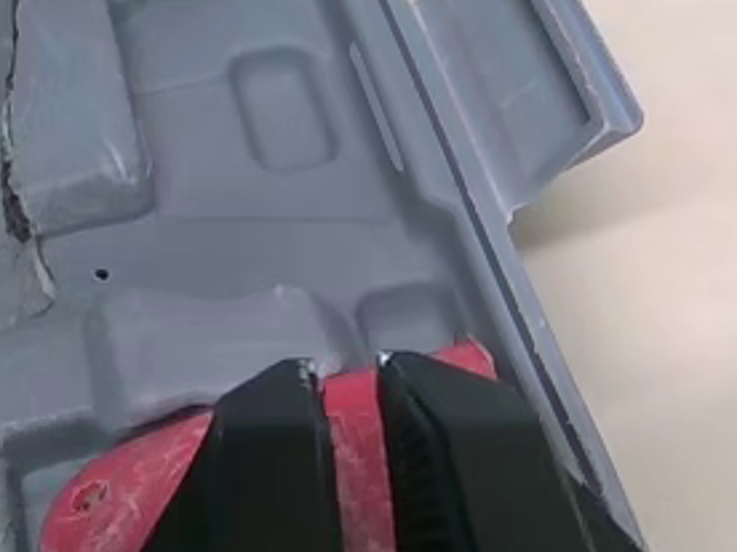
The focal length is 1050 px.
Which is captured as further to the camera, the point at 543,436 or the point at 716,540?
the point at 716,540

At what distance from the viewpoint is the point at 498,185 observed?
150mm

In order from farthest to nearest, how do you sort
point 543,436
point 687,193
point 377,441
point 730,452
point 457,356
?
point 687,193 → point 730,452 → point 457,356 → point 377,441 → point 543,436

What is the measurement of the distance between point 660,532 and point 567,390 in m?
0.027

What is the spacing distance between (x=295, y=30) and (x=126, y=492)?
0.310 feet

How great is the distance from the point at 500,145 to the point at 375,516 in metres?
0.075

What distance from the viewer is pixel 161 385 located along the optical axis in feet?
0.428

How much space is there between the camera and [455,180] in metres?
0.154

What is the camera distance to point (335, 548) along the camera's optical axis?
6.7 centimetres

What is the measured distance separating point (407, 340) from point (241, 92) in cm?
5.2

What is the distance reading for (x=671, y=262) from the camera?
0.554 ft

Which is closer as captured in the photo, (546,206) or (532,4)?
(532,4)

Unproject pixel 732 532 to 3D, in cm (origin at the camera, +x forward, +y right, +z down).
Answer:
(14.6, 4.8, 3.4)

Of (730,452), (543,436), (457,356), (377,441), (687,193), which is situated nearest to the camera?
(543,436)

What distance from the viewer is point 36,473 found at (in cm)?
13.4

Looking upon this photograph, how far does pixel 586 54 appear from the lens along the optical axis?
14.3 centimetres

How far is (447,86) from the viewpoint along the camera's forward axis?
0.517 feet

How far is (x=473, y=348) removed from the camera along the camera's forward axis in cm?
13.3

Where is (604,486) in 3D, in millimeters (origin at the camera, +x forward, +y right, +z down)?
(124, 27, 24)

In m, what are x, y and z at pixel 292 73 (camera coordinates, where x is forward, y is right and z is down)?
(0.173, -0.013, -0.033)

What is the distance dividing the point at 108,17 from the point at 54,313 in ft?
0.169

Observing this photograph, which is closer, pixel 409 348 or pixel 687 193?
pixel 409 348
